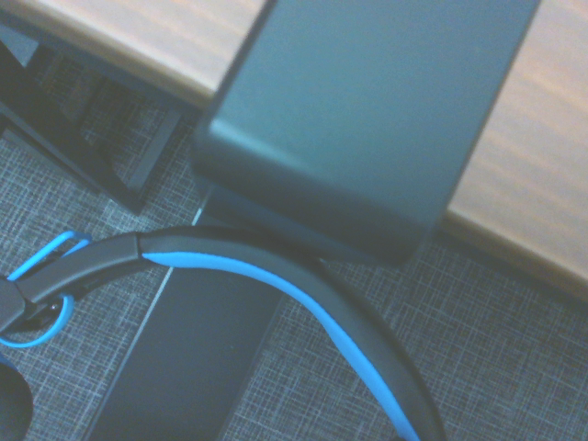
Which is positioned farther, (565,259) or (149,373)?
(149,373)

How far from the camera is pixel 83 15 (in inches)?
3.01

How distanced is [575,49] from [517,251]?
0.111ft

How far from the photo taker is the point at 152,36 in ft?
0.25

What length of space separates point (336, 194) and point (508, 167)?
0.110 feet

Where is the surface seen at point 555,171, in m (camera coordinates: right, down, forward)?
(0.040, -0.007, 0.087)

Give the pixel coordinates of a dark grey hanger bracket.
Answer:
(367,118)

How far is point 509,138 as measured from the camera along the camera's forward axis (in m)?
0.09

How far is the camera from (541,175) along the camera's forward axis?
8.7 cm

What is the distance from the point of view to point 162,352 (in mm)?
150

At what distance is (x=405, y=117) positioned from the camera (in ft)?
0.23

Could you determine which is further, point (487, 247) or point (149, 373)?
point (149, 373)

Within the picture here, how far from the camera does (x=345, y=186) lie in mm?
67

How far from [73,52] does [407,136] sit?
5.5 centimetres

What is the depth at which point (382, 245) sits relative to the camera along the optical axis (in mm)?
72

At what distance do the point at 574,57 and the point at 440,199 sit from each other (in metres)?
0.04

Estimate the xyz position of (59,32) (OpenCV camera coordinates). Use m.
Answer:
(-0.035, -0.027, 0.082)
